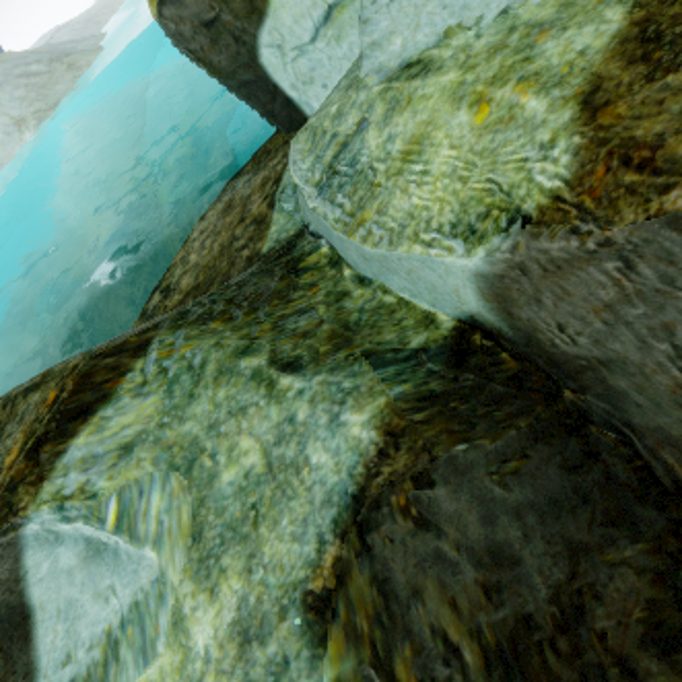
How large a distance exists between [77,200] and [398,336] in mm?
34154

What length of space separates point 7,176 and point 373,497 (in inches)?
1663

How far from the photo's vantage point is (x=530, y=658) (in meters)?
1.41

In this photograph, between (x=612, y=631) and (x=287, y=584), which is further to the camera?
(x=287, y=584)

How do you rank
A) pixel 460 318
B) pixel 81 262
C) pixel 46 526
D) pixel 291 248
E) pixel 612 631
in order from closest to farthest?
pixel 612 631, pixel 460 318, pixel 46 526, pixel 291 248, pixel 81 262

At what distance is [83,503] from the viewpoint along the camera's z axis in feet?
6.99

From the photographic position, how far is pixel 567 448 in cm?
157

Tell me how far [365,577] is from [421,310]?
763 mm

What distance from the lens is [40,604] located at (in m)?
2.11

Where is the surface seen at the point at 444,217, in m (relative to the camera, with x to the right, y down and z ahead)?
(0.28, -0.35, 1.83)

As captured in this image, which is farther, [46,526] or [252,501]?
[46,526]

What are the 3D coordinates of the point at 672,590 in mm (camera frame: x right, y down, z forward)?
(608, 445, 1396)

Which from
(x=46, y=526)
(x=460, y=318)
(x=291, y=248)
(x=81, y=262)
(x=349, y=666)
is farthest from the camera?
(x=81, y=262)

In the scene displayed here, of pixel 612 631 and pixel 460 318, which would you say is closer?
pixel 612 631

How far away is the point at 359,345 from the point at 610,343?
0.72 m

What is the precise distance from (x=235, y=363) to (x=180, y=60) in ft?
94.7

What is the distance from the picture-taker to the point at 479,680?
143cm

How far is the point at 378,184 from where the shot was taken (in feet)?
7.20

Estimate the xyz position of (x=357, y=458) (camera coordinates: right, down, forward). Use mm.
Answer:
(31, 269, 1679)

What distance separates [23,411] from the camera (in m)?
2.68

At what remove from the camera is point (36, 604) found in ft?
6.95

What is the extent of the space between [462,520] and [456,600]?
0.15 meters

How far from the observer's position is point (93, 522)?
2090mm
